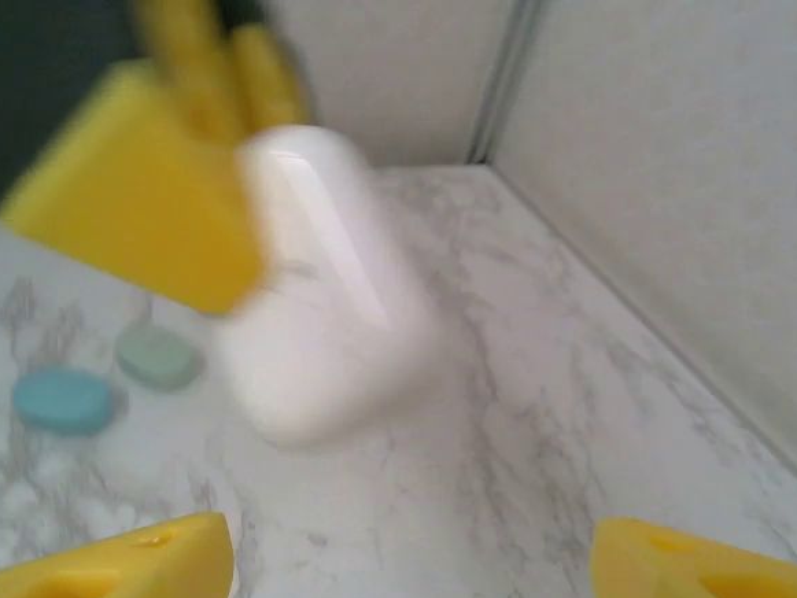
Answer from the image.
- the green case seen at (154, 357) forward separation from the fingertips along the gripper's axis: 283mm
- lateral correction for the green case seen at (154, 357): left
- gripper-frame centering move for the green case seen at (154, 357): left by 192mm and down by 118mm
